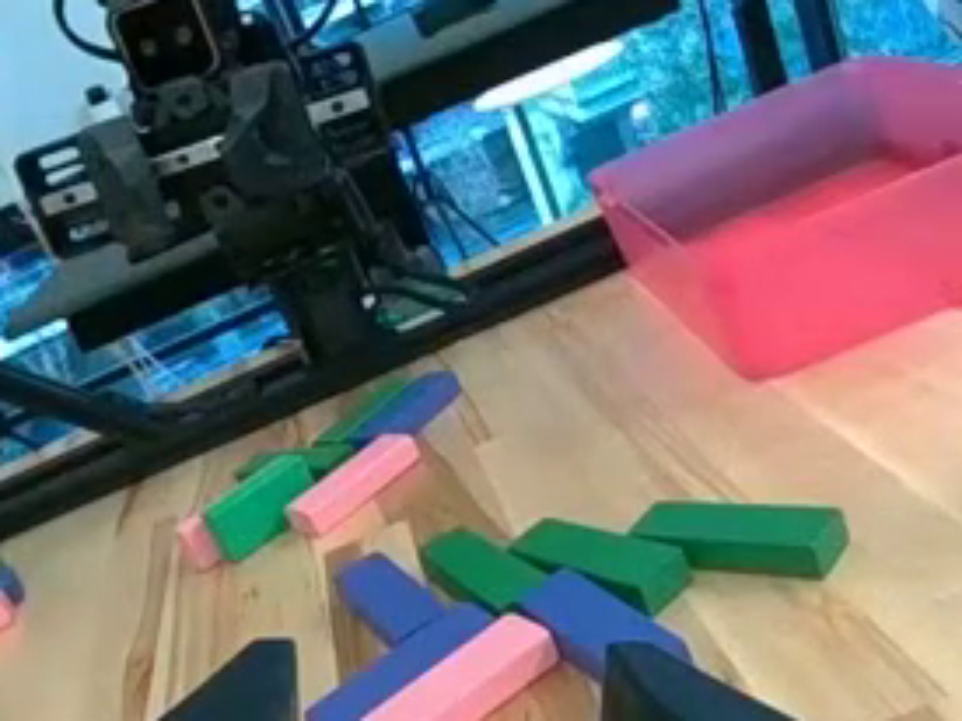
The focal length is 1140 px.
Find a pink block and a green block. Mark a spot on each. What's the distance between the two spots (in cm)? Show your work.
Pink block: pixel (505, 659), depth ≈ 38.8 cm
Green block: pixel (732, 537), depth ≈ 40.1 cm
Offset in the image plane ≈ 9.1 cm
Depth offset = 40.1 - 38.8 = 1.3 cm
Total distance = √(offset in the image plane² + depth offset²) = √(9.1² + 1.3²) = 9.2 cm
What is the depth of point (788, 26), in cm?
255.2
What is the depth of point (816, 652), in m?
0.353
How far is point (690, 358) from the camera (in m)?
0.578
